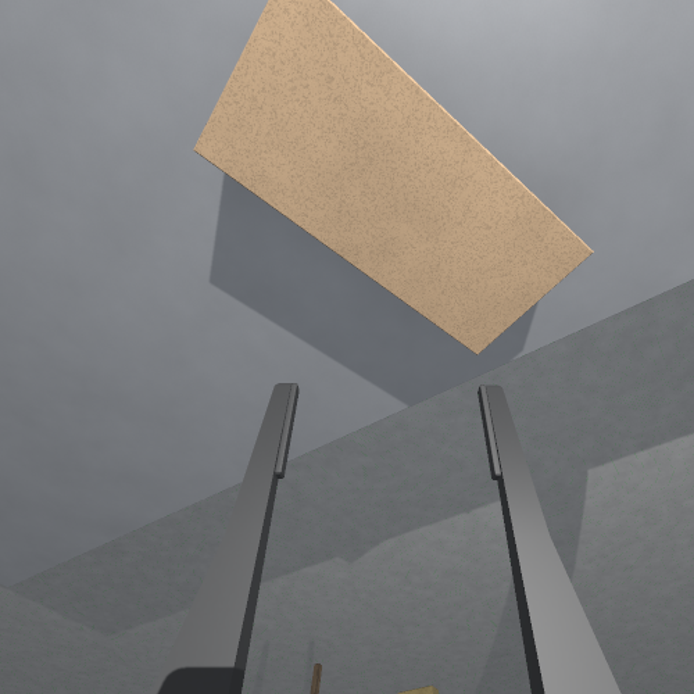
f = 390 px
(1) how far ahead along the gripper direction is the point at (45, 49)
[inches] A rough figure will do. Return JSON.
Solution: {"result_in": 8}
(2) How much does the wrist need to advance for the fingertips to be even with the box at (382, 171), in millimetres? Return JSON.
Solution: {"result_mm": 130}
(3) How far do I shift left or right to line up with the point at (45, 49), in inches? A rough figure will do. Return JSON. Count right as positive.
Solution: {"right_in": -8}
